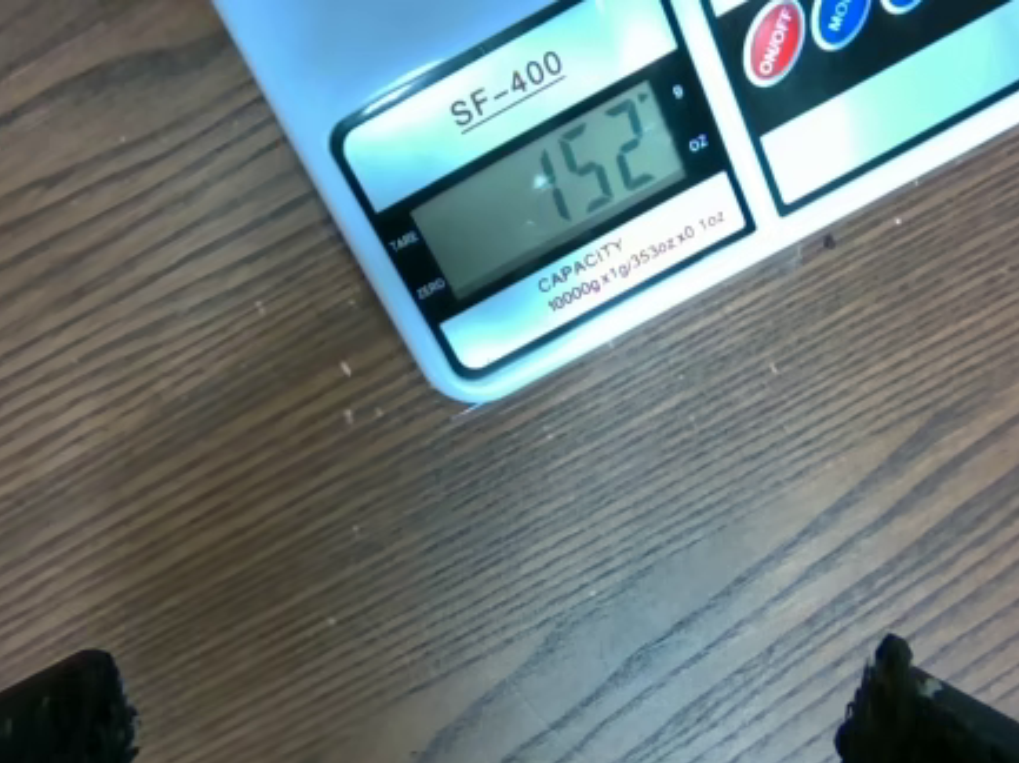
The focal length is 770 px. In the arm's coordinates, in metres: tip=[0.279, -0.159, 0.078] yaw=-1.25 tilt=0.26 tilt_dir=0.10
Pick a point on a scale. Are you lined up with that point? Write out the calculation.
Scale: pixel (573, 154)
Going straight down, the gripper lands at: (478, 495)
Gap right in the image: about 0.017 m
Gap up in the image: about 0.073 m
Image right, in the arm's axes = (cos(yaw), sin(yaw)) = (cos(-1.25), sin(-1.25)) = (0.315, -0.949)
Image up, in the arm's axes = (-sin(yaw), cos(yaw)) = (0.949, 0.315)
Move = gap right * image right + gap up * image up = 0.017 * (0.315, -0.949) + 0.073 * (0.949, 0.315) = (0.075, 0.007) m
Target = tip + move = (0.279, -0.159) + (0.075, 0.007) = (0.354, -0.152) m
Length of the move = sqrt(0.075^2 + 0.007^2) = 0.075 m
Lined up (within 0.02 m)? 0.075 >= 0.02, so no
